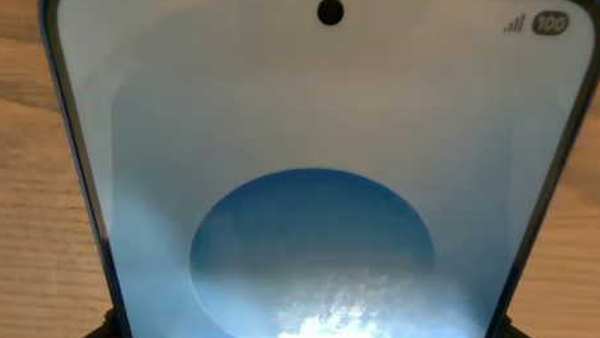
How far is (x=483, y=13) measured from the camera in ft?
0.19

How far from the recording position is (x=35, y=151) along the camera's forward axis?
102 millimetres

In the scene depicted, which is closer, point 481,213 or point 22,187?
point 481,213

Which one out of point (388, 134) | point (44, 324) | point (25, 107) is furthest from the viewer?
point (44, 324)

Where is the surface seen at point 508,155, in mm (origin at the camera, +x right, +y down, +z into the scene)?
(33, -2, 66)

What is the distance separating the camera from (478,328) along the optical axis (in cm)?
8.2

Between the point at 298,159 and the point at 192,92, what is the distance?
1.9cm

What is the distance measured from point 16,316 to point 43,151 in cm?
5.5

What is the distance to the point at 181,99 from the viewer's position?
0.06 metres

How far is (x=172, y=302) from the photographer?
81 millimetres

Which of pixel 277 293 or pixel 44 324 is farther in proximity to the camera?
pixel 44 324

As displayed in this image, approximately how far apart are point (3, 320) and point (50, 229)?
3.7cm

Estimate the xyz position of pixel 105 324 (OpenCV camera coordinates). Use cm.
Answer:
(-4.1, 3.3, 8.8)

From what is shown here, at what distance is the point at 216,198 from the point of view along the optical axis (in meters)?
0.07

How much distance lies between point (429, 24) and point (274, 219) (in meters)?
0.04

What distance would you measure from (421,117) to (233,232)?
0.04 m

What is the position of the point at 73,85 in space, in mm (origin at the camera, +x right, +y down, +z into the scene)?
(-34, -12, 64)

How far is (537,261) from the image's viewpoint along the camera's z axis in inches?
4.53

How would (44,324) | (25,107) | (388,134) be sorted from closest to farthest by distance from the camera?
(388,134)
(25,107)
(44,324)

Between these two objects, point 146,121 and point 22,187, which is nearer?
point 146,121

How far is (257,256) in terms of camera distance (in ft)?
0.25

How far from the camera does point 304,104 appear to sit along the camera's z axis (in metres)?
0.06

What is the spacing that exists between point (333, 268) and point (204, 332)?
0.099ft
